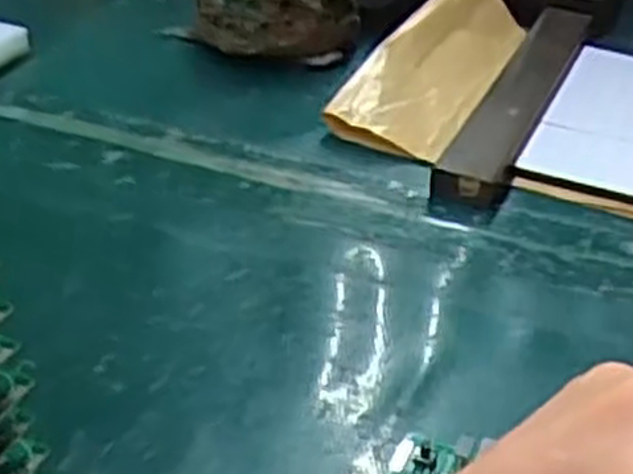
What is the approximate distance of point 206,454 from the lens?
1.125 ft

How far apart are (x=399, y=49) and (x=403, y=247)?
0.155m

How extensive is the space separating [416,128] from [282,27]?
0.097 m

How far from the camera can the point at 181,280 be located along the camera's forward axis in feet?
1.378

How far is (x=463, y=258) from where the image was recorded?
0.436 meters

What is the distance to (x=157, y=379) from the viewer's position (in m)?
0.374

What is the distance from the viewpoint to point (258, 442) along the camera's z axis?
13.77 inches

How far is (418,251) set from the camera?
0.439 m

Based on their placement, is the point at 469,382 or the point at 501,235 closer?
the point at 469,382

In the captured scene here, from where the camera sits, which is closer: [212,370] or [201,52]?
[212,370]

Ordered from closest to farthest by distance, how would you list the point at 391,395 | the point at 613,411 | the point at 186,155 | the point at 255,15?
1. the point at 613,411
2. the point at 391,395
3. the point at 186,155
4. the point at 255,15

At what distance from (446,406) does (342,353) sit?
4.6cm

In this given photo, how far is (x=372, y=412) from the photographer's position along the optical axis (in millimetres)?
362

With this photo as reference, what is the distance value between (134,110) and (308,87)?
3.62 inches

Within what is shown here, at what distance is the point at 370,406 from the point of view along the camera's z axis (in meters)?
0.364

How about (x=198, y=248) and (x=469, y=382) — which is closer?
(x=469, y=382)

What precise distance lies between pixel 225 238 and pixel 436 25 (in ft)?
0.668

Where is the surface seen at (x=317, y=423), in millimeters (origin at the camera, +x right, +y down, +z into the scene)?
(0, 65, 357)

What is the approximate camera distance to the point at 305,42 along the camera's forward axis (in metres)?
0.564

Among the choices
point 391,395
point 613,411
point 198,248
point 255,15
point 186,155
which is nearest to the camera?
point 613,411

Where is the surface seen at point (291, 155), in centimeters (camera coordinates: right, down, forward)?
(-1.2, -3.9, 49.8)

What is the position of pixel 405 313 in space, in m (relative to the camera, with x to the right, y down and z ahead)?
(0.035, 0.030, 0.406)

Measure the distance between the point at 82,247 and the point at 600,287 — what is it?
0.214 metres
